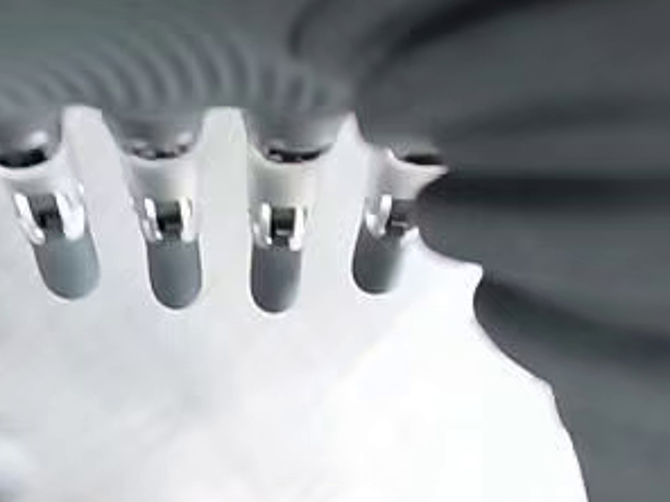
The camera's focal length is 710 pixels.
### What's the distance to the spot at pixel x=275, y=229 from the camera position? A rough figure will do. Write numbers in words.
One hundred eighty millimetres.

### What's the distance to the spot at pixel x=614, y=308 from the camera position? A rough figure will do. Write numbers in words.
Sixty-six millimetres.

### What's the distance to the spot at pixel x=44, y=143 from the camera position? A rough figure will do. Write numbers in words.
One hundred twenty-nine millimetres.

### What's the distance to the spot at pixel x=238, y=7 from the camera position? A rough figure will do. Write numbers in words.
Seventy-two millimetres.

